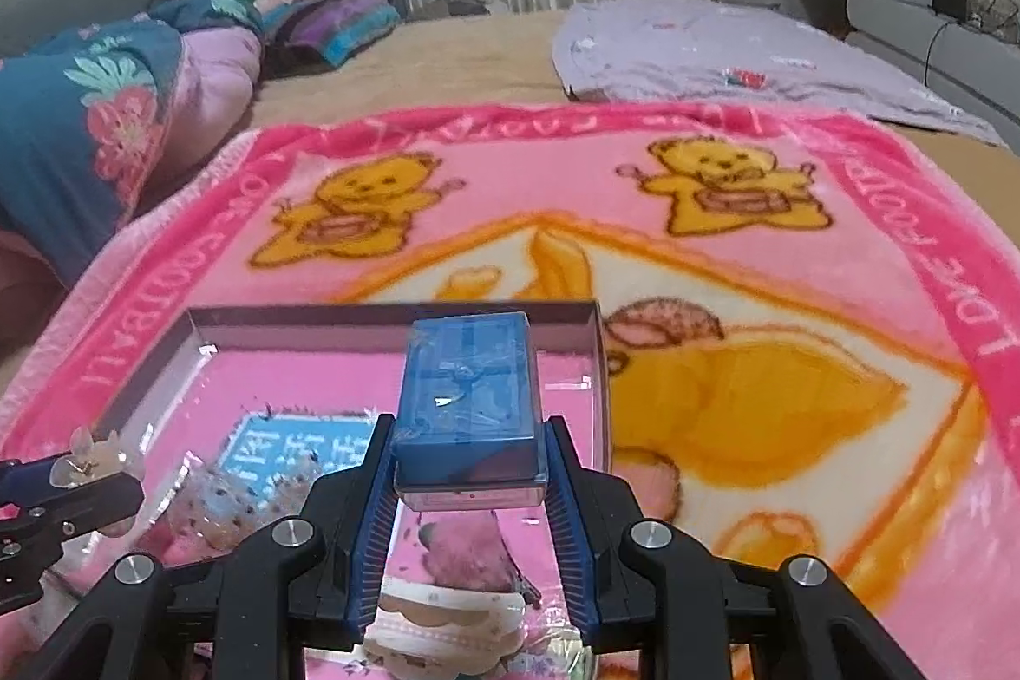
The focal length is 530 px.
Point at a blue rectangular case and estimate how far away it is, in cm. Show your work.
Position in the image: (470, 410)
Edges: (396, 417), (539, 405)
Apparent span = √((539 − 396)² + (417 − 405)²) = 144 px
Physical span ≈ 2.9 cm
Distance = focal length × physical span ÷ apparent span = 530 × 2.9 ÷ 144 = 10.7 cm
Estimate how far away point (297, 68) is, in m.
1.166
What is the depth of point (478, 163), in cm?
56.9
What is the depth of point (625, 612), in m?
0.061
